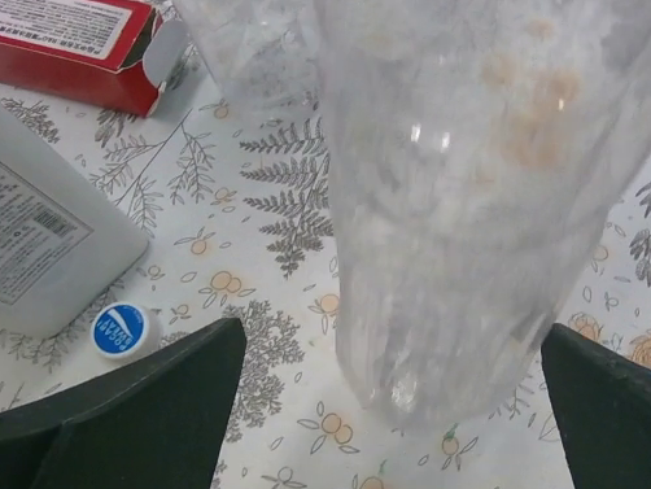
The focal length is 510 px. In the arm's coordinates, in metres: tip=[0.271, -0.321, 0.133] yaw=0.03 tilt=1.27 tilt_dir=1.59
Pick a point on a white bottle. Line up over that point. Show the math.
White bottle: pixel (61, 240)
Where the gripper would land: (384, 393)
Offset right in the picture ~ -0.143 m
Offset up in the picture ~ 0.056 m
Picture right, in the arm's axes = (cos(yaw), sin(yaw)) = (cos(0.03), sin(0.03)) = (1.000, 0.030)
Picture up, in the arm's axes = (-sin(yaw), cos(yaw)) = (-0.030, 1.000)
Move = offset right * picture right + offset up * picture up = -0.143 * (1.000, 0.030) + 0.056 * (-0.030, 1.000) = (-0.145, 0.052) m
Goal = tip + move = (0.271, -0.321) + (-0.145, 0.052) = (0.126, -0.269) m
Distance to move = sqrt((-0.145)**2 + 0.052**2) = 0.154 m
Lined up before moving (within 0.02 m)? 0.154 >= 0.02, so no
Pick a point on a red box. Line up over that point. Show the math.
Red box: pixel (64, 40)
Where the gripper would land: (384, 393)
Offset right in the picture ~ -0.179 m
Offset up in the picture ~ 0.180 m
Picture right, in the arm's axes = (cos(yaw), sin(yaw)) = (cos(0.03), sin(0.03)) = (1.000, 0.030)
Picture up, in the arm's axes = (-sin(yaw), cos(yaw)) = (-0.030, 1.000)
Move = offset right * picture right + offset up * picture up = -0.179 * (1.000, 0.030) + 0.180 * (-0.030, 1.000) = (-0.184, 0.175) m
Goal = tip + move = (0.271, -0.321) + (-0.184, 0.175) = (0.087, -0.146) m
Distance to move = sqrt((-0.184)**2 + 0.175**2) = 0.254 m
Lined up before moving (within 0.02 m)? 0.254 >= 0.02, so no
